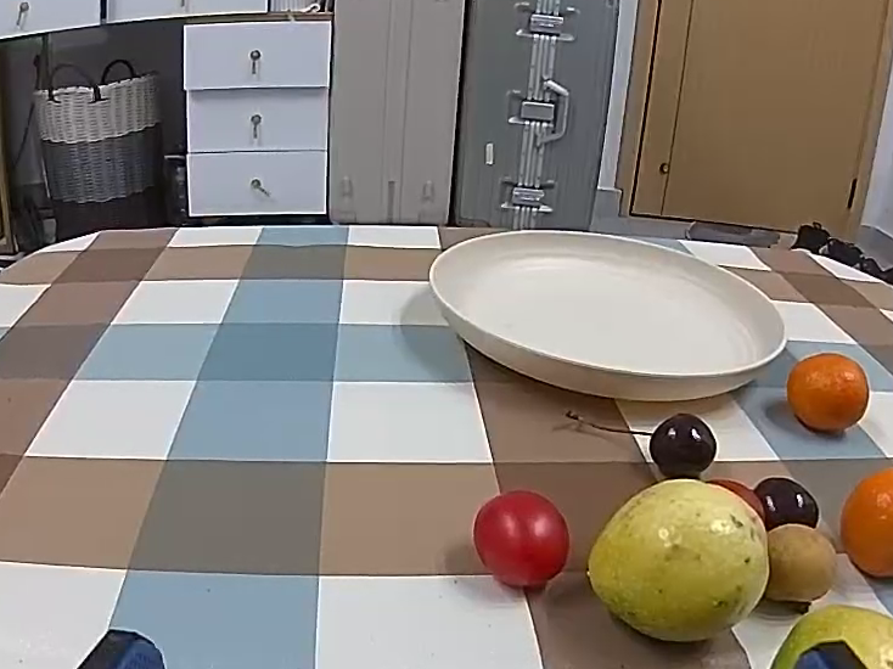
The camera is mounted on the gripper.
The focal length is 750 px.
<question>To tow the big green fruit at column 680, row 558 toward the nearer side edge of the picture, do you pull it left?</question>
<answer>no</answer>
<question>The small tan fruit at column 802, row 558 never gets reached by a sideways scan starting at the image centre if the scan goes which way, left or right?</question>
<answer>left</answer>
<question>Going to the red tomato at column 518, row 530 after the small tan fruit at column 802, row 558, would the gripper head right or left?</question>
<answer>left</answer>
